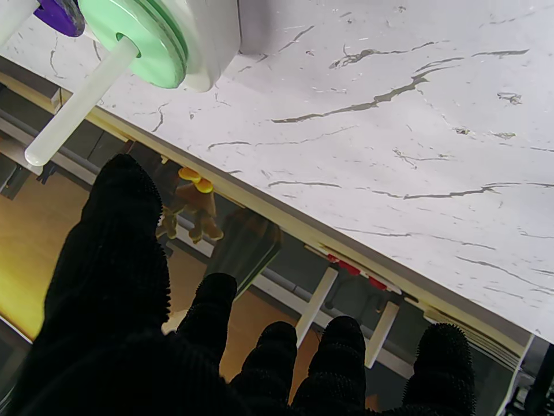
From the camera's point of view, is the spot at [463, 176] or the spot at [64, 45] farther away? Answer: the spot at [64, 45]
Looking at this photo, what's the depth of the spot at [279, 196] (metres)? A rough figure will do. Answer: 0.40 m
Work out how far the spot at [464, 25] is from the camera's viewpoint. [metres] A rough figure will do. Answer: 0.12 m
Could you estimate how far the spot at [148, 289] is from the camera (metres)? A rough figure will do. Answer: 0.07 m
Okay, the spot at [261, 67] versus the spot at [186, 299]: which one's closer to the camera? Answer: the spot at [261, 67]
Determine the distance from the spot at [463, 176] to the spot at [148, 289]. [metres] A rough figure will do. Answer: 0.18 m
